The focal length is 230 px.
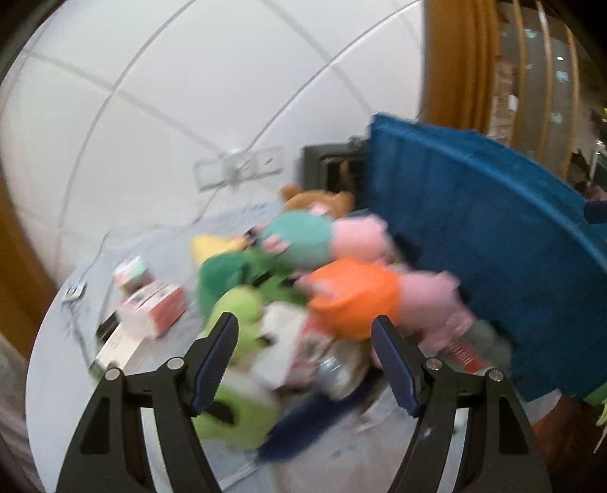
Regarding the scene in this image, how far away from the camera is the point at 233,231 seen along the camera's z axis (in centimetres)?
59.9

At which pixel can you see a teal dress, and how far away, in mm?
(304, 234), 299 mm

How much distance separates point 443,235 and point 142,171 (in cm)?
68.2

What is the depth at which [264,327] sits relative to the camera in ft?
0.762

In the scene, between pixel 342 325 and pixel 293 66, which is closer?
pixel 342 325

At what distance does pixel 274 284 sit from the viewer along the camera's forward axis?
29.8cm

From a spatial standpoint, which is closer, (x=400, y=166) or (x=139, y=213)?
(x=400, y=166)

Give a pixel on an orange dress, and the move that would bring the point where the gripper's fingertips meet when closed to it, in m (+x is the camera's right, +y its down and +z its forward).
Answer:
(353, 296), offset (0.051, 0.007, 0.096)

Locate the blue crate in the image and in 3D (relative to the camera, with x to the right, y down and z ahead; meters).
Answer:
[493, 246], at (0.245, -0.010, 0.224)

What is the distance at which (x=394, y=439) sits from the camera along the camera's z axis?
0.220 metres

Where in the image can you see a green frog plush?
(235, 311)

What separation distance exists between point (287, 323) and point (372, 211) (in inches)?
12.33

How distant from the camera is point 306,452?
0.714 feet

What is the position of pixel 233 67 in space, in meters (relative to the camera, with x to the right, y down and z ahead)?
(-0.176, -0.477, 0.435)

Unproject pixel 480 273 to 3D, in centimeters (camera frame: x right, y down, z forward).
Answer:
(24.7, 2.6, 25.3)

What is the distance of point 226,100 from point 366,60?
18.73 inches

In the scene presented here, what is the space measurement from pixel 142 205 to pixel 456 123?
117.8 cm

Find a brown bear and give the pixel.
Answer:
(323, 198)

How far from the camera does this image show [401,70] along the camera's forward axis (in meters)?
0.606

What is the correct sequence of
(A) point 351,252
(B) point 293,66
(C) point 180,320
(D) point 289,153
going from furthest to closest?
1. (D) point 289,153
2. (B) point 293,66
3. (C) point 180,320
4. (A) point 351,252

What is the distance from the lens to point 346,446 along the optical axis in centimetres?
22.0

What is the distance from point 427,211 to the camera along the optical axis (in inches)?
12.47

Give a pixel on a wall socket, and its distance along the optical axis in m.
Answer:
(239, 166), 0.603 m
